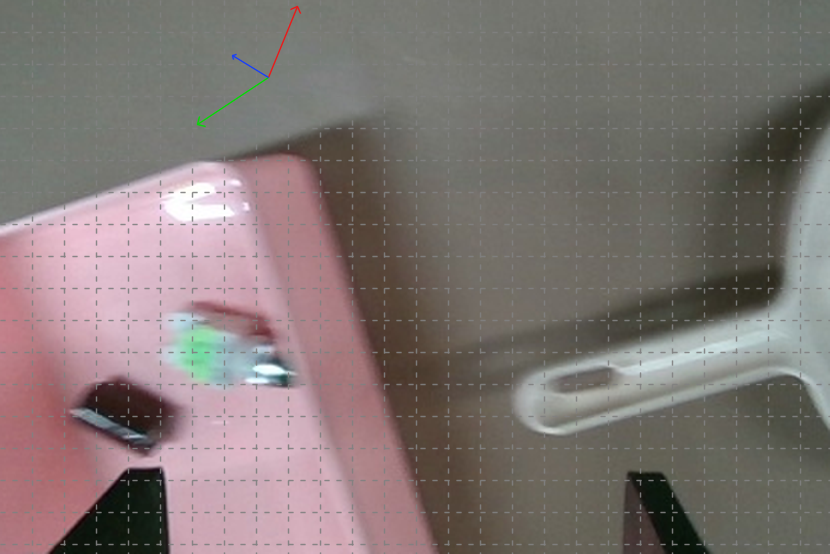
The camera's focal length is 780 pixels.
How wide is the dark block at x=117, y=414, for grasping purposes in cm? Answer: Approx. 3.5 cm
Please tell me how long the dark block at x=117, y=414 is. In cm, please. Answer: Approx. 5.9 cm
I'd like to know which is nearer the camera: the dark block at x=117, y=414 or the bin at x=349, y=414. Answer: The bin
